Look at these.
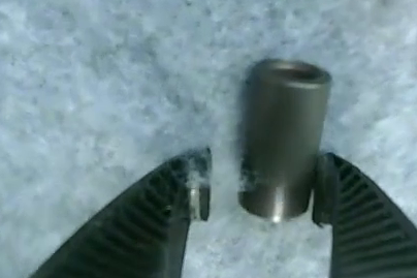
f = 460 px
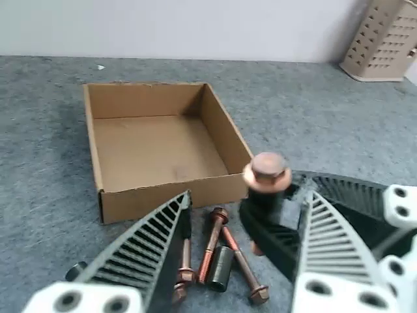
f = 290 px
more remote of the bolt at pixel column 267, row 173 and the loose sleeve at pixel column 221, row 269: The loose sleeve.
